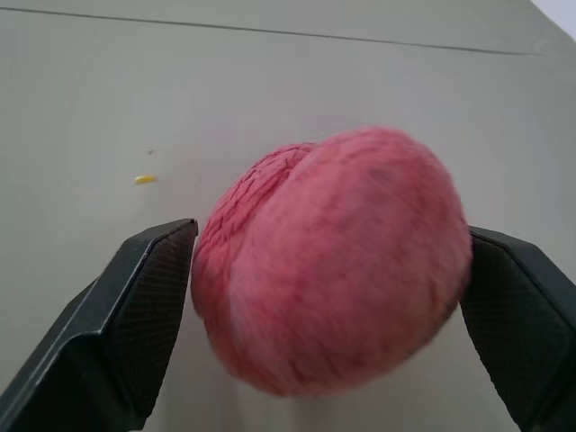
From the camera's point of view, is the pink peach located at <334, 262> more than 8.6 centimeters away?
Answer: No
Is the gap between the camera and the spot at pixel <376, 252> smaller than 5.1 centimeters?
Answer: No
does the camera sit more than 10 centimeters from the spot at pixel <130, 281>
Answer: No
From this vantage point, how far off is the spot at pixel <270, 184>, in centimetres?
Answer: 8.0 centimeters
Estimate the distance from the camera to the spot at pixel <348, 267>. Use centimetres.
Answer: 6.4 centimeters
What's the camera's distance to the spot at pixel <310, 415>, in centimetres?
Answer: 7.7 centimeters
